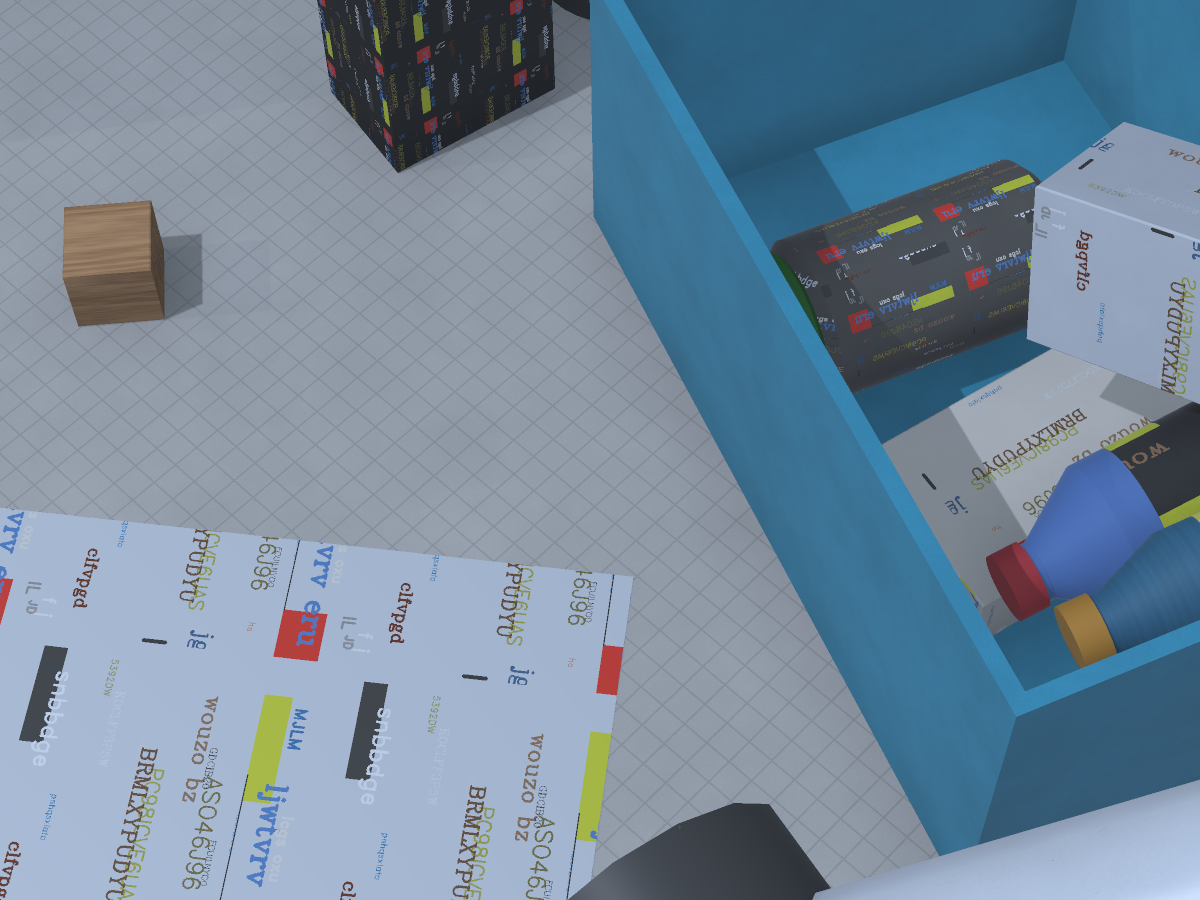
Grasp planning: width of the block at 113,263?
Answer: About 4.6 cm.
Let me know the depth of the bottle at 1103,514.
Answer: Approximately 101.9 cm.
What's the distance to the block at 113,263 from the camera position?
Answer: Estimated at 116.2 cm.
